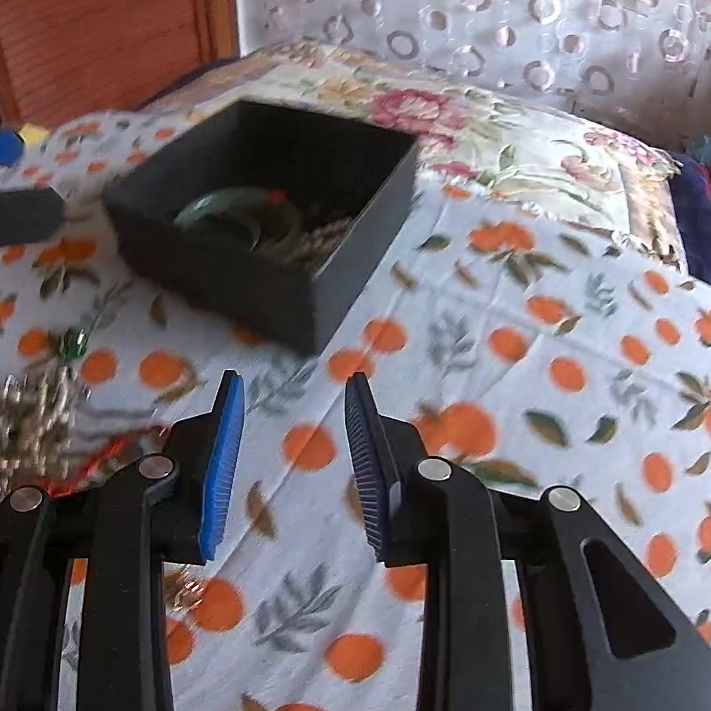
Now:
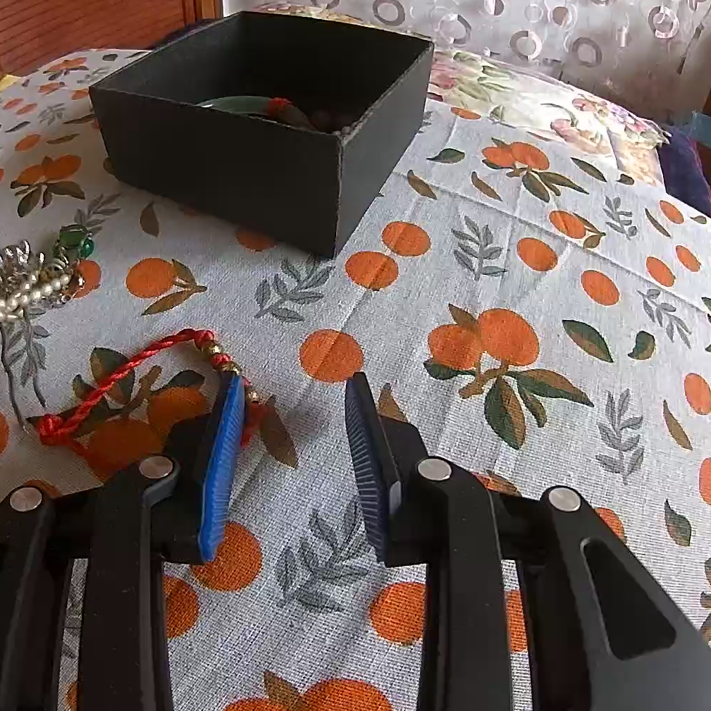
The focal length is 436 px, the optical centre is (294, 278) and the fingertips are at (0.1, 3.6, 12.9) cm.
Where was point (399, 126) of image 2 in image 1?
[381, 229]
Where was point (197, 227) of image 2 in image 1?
[200, 322]
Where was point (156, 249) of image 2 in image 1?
[164, 343]
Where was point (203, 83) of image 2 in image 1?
[204, 177]
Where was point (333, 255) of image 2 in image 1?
[318, 353]
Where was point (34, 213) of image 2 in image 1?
[55, 297]
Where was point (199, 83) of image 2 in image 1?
[200, 177]
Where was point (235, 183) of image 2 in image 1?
[228, 293]
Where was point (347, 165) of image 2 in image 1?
[320, 290]
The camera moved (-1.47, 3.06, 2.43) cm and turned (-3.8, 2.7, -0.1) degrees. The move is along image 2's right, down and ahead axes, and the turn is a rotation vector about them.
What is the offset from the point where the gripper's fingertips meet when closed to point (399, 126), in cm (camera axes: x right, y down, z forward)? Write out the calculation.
In image 1: (381, 229)
Lens distortion: too large to triangulate
Depth ≈ 18.6 cm
Right of the camera ≈ 4.8 cm
Down from the camera ≈ -7.0 cm
From the fingertips = (right, down, depth) - fingertips = (4.8, -7.0, 18.6) - (0.1, 3.6, 12.9) = (4.7, -10.6, 5.7) cm
Between the fingers? no
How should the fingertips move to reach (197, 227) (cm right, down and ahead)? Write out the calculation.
In image 1: (200, 322)
Lens distortion: small
With the camera's turn undone = (200, 322) rotated by (3.8, -2.7, 0.1) degrees = (179, 293)
Shift in y = 293 - 227 = 66 px
Pixels from centre = 293 - 278 = 15 px
Depth = (focal length · move down - pixels from centre · move ahead) / shift = (436 · 3.06 - 15 · 2.43) / 66 = (1334.16 - 36.45) / 66 = 1297.71 / 66 = 19.7 cm
Right of the camera = (x - centre x) · depth / focal length = (197 - 294) · 19.7 / 436 = -4.4 cm
Down from the camera = (y - centre y) · depth / focal length = (227 - 278) · 19.7 / 436 = -2.3 cm
From the fingertips = (right, down, depth) - fingertips = (-4.4, -2.3, 19.7) - (0.1, 3.6, 12.9) = (-4.5, -5.9, 6.8) cm
Between the fingers? no
